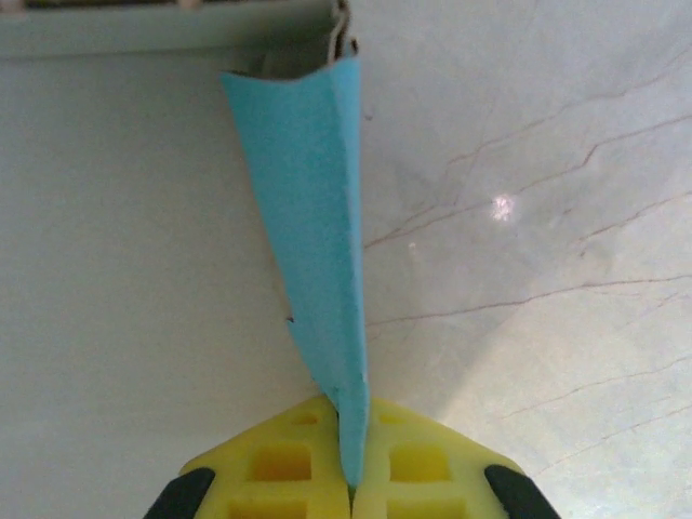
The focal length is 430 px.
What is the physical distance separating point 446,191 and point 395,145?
0.041 feet

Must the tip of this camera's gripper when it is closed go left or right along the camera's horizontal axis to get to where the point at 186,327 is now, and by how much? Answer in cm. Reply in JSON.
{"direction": "left", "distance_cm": 3.1}

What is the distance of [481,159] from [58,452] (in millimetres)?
109

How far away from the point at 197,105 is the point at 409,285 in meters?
0.049

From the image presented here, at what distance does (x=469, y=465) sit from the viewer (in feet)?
0.209

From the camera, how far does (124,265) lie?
7.4cm

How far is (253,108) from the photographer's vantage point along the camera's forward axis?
0.059 m

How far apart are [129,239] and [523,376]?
88 mm

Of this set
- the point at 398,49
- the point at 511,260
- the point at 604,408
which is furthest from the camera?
the point at 604,408

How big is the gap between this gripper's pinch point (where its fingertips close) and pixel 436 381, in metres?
0.022

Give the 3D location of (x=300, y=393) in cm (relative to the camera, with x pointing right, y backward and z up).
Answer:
(-0.9, -9.4, -2.9)

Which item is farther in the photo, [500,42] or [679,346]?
[679,346]

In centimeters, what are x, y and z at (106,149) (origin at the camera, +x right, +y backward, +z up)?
(-3.6, -6.5, 1.7)

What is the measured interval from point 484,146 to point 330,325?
0.131 ft

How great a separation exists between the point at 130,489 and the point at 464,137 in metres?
0.110

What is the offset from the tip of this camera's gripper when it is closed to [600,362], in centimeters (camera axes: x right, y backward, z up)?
(5.9, -0.6, 1.1)

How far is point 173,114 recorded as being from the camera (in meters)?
0.063

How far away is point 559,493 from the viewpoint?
124 millimetres

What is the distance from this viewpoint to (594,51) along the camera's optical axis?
0.065 meters

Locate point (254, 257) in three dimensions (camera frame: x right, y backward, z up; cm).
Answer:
(-1.5, -7.6, 0.1)

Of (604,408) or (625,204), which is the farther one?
(604,408)

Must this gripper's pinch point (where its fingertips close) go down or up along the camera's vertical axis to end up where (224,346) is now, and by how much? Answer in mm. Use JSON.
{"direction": "up", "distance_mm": 18}

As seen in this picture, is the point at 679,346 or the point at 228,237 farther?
the point at 679,346

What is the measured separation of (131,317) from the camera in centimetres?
8.0

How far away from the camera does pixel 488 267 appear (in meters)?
0.082

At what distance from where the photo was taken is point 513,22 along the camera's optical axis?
62mm

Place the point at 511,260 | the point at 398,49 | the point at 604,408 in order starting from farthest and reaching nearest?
the point at 604,408, the point at 511,260, the point at 398,49
